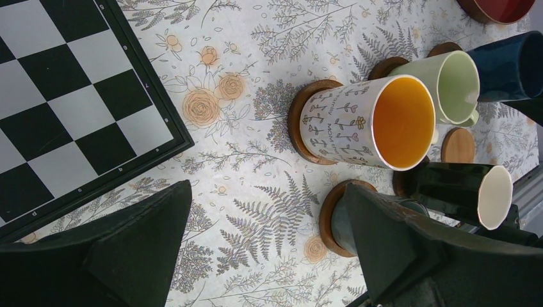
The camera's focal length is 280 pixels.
In this picture, the navy mug at pixel (x=508, y=60) is left of the gripper or right?
right
How far must the jaws travel forward to reach the level of the pale green mug at pixel (x=434, y=71) (cm)? Round it.
20
Sideways adjustment for the coaster at pixel (x=334, y=195) (cm)? Round it.
right 9
How far must the end effector move forward until its tips are level with the orange-inside cup at pixel (x=404, y=113) (cm)? Round it.
14
How far does the coaster at pixel (x=334, y=195) lie from the point of view of this shot (cm)? Round it.
37
Should the TCP slide left or right to align with the chessboard at pixel (x=93, y=127)?
left
The pale green mug at pixel (x=434, y=71) left of the gripper?
No.
